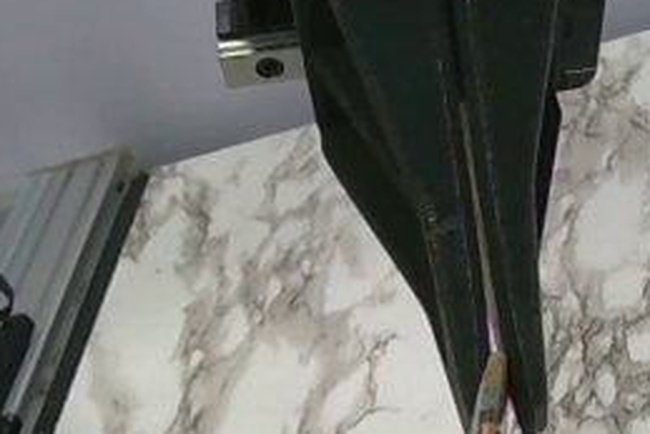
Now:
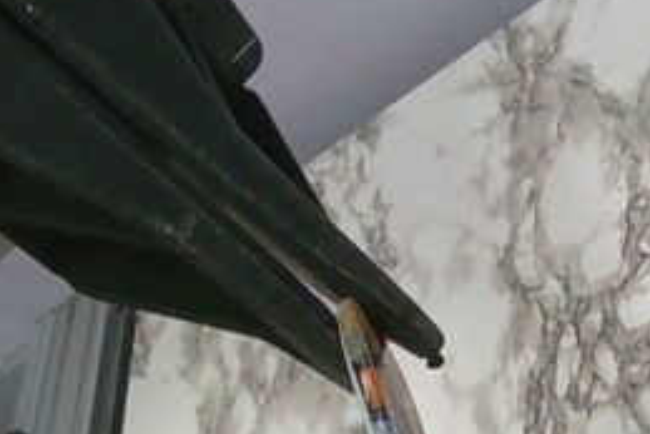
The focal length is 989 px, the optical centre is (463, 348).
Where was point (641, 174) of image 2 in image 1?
out of view
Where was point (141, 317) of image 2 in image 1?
[147, 204]
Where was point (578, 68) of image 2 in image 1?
[640, 112]
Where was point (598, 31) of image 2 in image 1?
out of view
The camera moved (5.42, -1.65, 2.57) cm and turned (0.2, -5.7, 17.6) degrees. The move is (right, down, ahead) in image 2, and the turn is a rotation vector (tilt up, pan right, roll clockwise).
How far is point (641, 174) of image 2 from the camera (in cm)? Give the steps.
In image 1: out of view, so can't triangulate
Estimated depth ≈ 50.7 cm
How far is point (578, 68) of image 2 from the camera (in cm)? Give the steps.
In image 1: (640, 112)
Lens distortion: small
Without the rotation = (640, 112) rotated by (-0.2, 5.7, -17.6) degrees = (660, 53)
Disparity in x = 660 − 578 = 82 px
Pixels from centre = 660 − 463 = 197 px
Depth = (focal length × move right − pixels from centre × move ahead) / disparity = (989 × 5.42 − 197 × 2.57) / 82 = (5360.38 − 506.29) / 82 = 4854.09 / 82 = 59.2 cm
